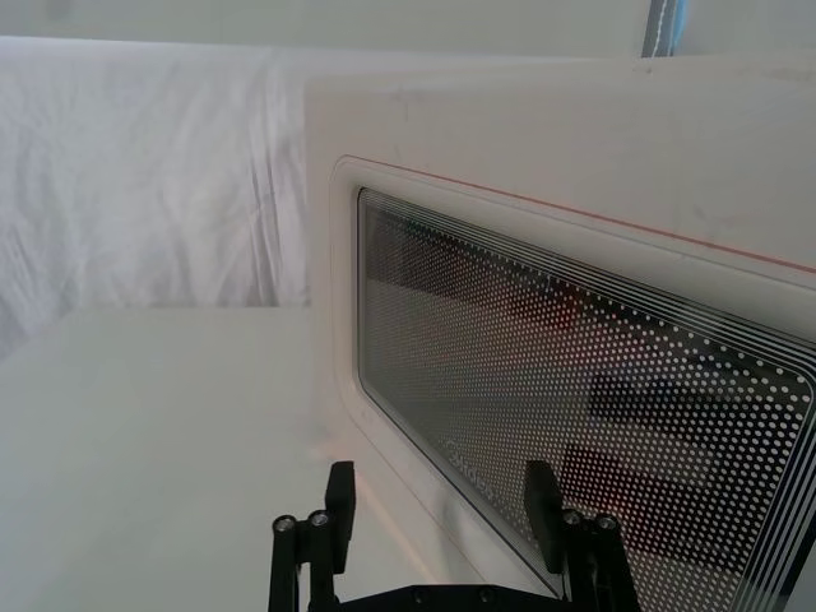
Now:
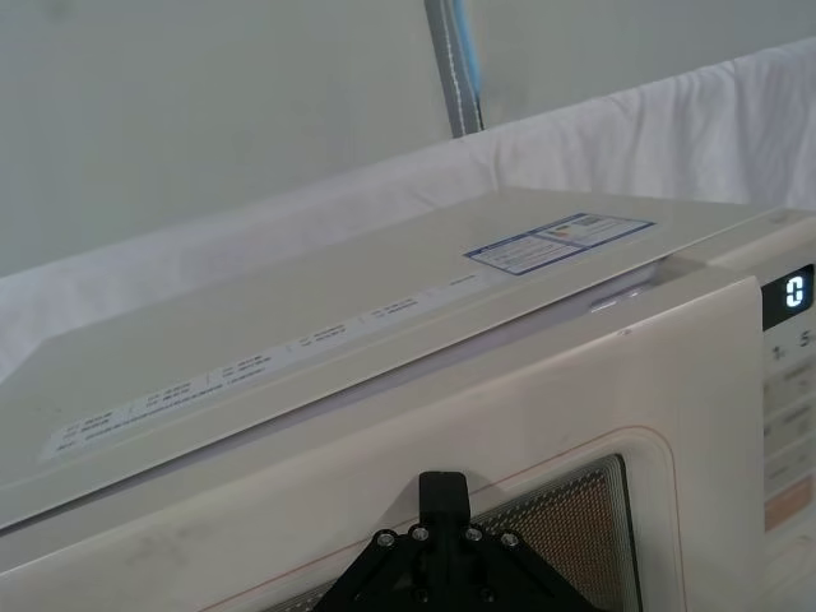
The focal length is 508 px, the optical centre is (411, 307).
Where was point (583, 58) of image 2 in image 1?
[784, 45]
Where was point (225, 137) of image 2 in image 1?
[456, 16]
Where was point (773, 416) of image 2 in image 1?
out of view
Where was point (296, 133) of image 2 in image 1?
[511, 32]
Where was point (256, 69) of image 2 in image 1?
out of view
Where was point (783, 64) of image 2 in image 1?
out of view
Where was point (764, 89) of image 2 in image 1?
out of view
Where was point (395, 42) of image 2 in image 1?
out of view
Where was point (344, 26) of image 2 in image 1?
out of view
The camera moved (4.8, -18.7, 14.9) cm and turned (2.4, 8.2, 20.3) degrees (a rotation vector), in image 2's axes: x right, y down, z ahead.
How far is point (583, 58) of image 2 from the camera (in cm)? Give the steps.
Same point in image 1: (784, 45)
Lens distortion: small
Without the rotation = (784, 45) rotated by (-2.4, -8.2, -20.3) degrees = (581, -1)
Shift in y = -1 - 58 = -59 px
Pixels from centre = -1 - 307 = -308 px
Depth = (focal length · move down - pixels from centre · move ahead) / shift = (508 · (-18.7) - (-308) · 14.9) / (-59) = (-9499.6 - (-4589.2)) / (-59) = -4910.4 / (-59) = 83.2 cm
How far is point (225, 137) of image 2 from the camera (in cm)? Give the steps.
Same point in image 1: (456, 16)
Lens distortion: small
Without the rotation = (456, 16) rotated by (-2.4, -8.2, -20.3) degrees = (286, 55)
Shift in y = 55 - 137 = -82 px
Pixels from centre = 55 - 307 = -252 px
Depth = (focal length · move down - pixels from centre · move ahead) / shift = (508 · (-18.7) - (-252) · 14.9) / (-82) = (-9499.6 - (-3754.8)) / (-82) = -5744.8 / (-82) = 70.1 cm
